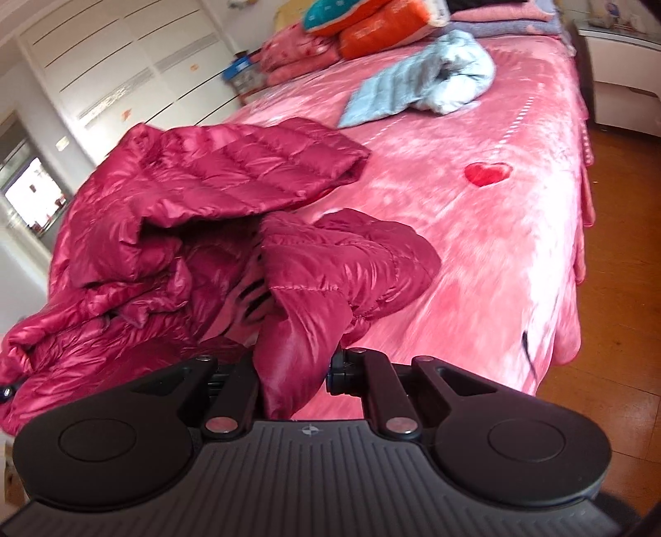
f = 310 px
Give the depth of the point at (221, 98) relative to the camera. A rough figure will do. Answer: 2.38 meters
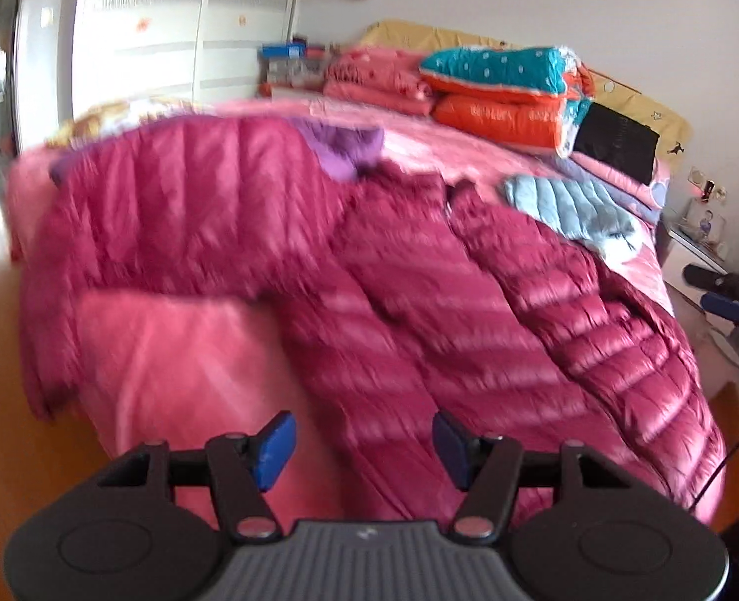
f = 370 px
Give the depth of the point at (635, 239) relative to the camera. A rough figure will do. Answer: 0.61 meters
